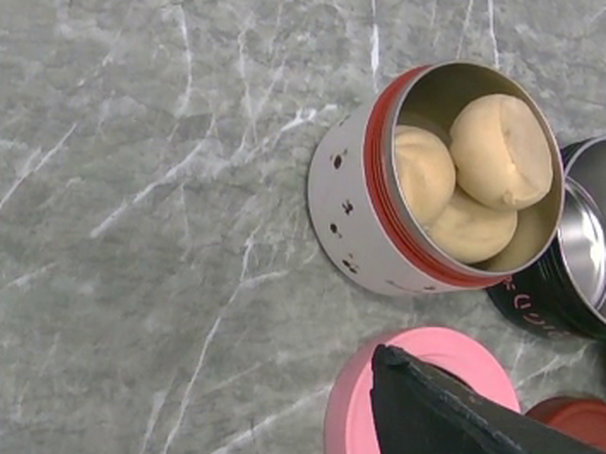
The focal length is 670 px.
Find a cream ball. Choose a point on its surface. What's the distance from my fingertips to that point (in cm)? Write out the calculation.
Where the fingertips would meet: pixel (178, 356), depth ≈ 14.9 cm
Cream ball: pixel (499, 136), depth ≈ 31.7 cm
Ahead = object depth - fingertip depth = 31.7 - 14.9 = 16.8 cm
Right of the fingertips ≈ 14.6 cm
Down from the fingertips ≈ -8.5 cm
Total distance = sqrt(ahead^2 + right^2 + down^2) = sqrt(16.8^2 + 14.6^2 + (-8.5)^2) = 23.8 cm
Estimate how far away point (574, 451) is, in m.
0.09
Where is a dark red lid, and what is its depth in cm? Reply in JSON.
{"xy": [593, 422], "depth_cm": 41.5}
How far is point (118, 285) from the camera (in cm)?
33.5
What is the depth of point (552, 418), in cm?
40.3
